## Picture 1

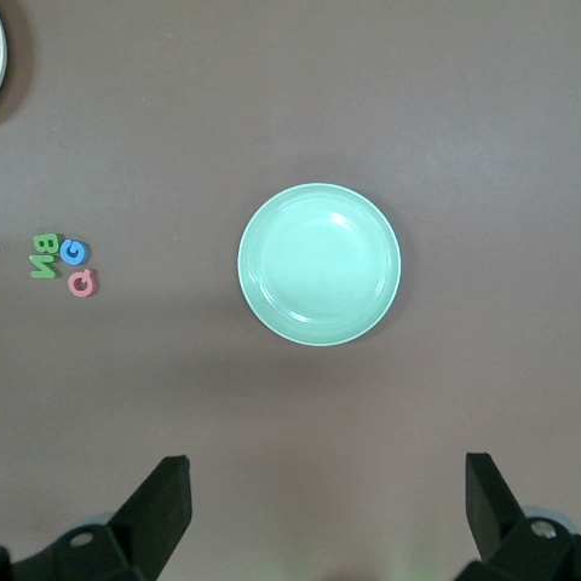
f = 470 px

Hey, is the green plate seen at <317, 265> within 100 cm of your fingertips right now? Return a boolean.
True
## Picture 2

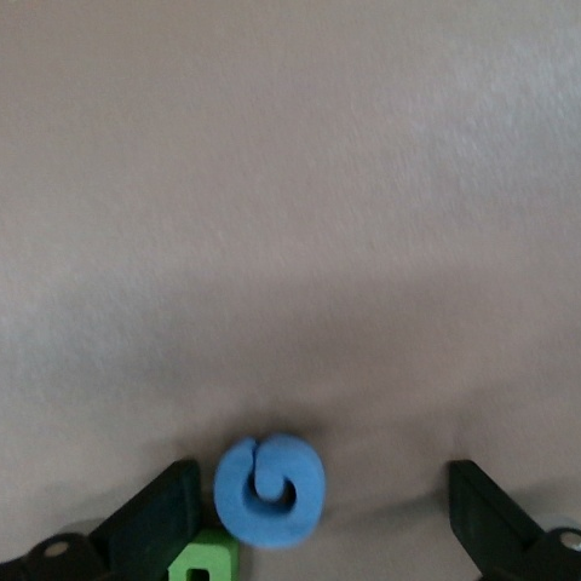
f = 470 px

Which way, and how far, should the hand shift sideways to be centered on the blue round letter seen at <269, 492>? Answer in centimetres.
1.5 cm left.
